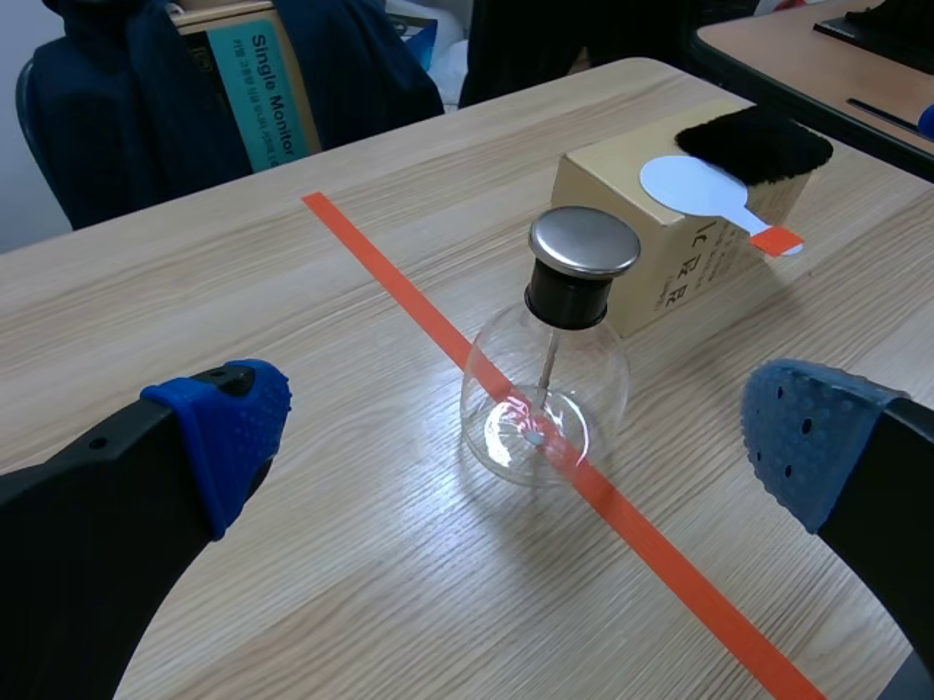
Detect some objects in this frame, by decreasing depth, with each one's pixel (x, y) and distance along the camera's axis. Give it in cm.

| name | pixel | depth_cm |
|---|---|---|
| brown cardboard box | [245, 50] | 54.1 |
| dark blue jacket | [123, 120] | 52.1 |
| black chair | [24, 92] | 52.0 |
| brown cardboard box | [682, 255] | 38.6 |
| white paper paddle | [691, 185] | 36.9 |
| orange tape strip | [775, 241] | 33.0 |
| clear glass bottle | [545, 388] | 29.0 |
| orange tape strip | [768, 665] | 28.1 |

